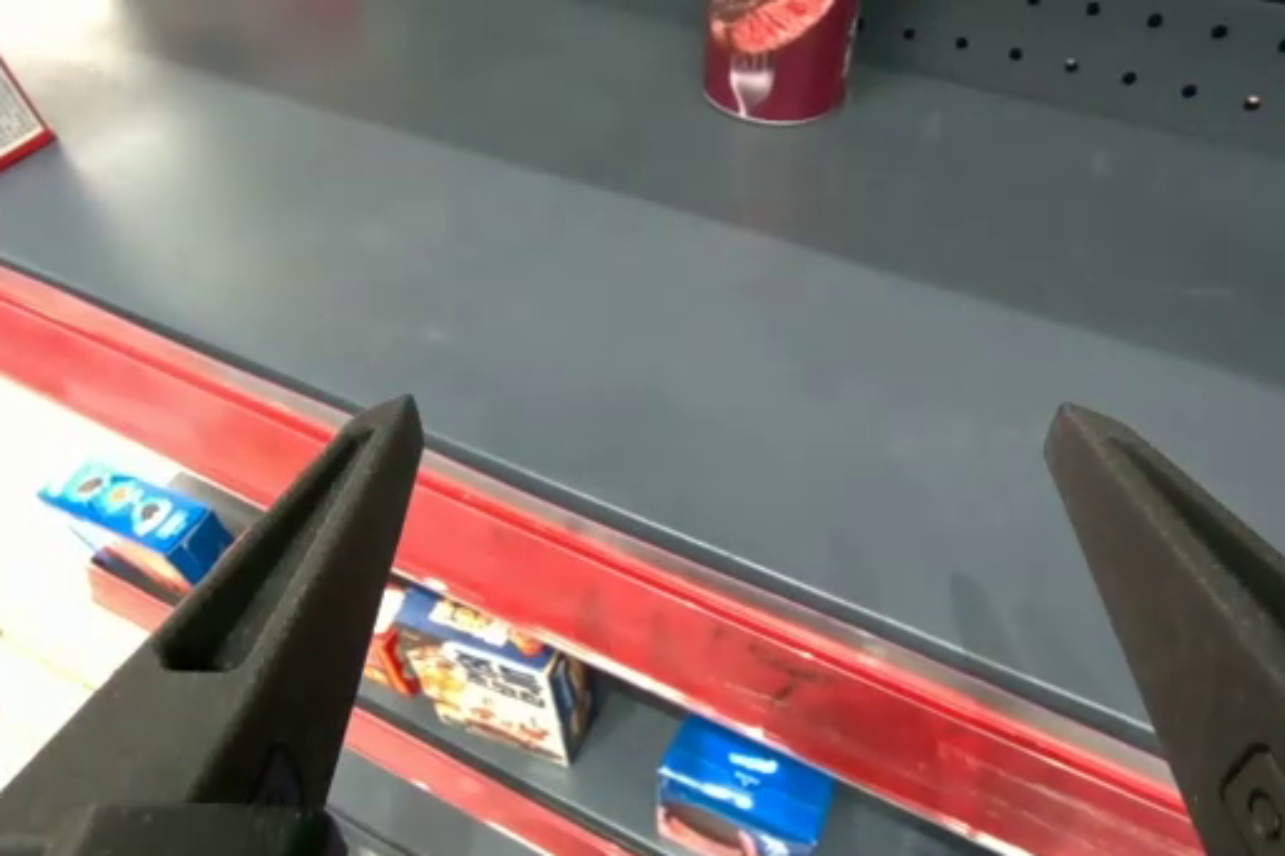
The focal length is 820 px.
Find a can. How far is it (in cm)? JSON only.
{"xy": [776, 38], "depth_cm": 34.7}
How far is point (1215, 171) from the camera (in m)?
0.385
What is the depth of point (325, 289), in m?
0.304
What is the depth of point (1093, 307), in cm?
32.4
